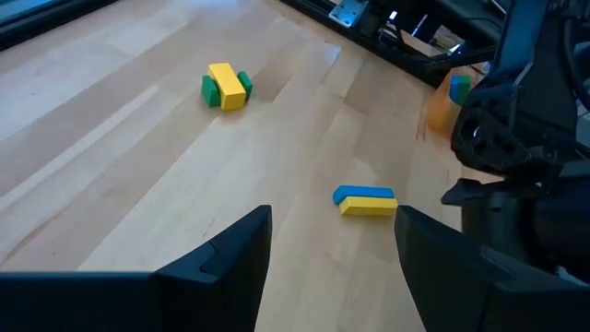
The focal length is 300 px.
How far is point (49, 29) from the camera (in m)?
0.387
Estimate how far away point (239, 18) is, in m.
0.539
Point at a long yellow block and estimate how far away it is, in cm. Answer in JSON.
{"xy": [232, 91], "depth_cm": 39.0}
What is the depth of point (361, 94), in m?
0.533
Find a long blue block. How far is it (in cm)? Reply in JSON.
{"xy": [347, 190], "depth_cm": 36.9}
